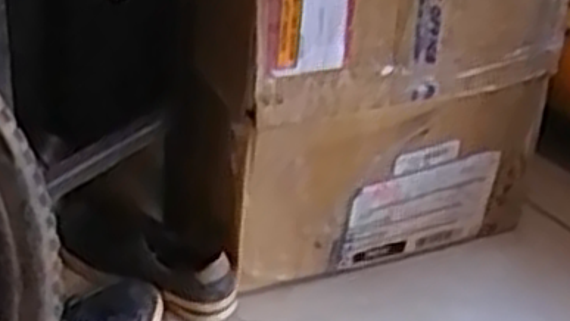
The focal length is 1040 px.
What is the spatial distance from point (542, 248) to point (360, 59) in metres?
0.479

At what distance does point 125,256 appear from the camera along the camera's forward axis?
1.321m

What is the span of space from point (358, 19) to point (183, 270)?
395 millimetres

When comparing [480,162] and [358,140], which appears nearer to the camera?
[358,140]

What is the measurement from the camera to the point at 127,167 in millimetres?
1420

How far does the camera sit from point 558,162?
1601 millimetres

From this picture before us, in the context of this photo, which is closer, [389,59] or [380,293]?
[389,59]

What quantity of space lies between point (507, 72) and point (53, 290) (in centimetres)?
62.6

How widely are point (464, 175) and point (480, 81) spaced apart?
0.157 m

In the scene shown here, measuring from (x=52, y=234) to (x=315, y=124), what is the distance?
37.5 centimetres

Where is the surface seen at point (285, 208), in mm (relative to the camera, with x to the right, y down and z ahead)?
(0, 59, 1280)

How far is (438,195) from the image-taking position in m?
1.384

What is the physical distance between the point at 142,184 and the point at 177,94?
154 mm

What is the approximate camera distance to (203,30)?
4.044 ft

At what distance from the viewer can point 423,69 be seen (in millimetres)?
1251

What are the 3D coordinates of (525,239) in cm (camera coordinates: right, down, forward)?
(34.6, 11.4, 153.6)

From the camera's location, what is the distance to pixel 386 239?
139.0 centimetres

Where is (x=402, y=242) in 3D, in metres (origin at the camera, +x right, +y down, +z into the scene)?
(0.157, 0.109, 1.407)

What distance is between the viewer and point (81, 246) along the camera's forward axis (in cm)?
136.5

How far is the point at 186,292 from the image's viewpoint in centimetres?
128.6

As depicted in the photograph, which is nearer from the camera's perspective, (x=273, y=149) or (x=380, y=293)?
(x=273, y=149)
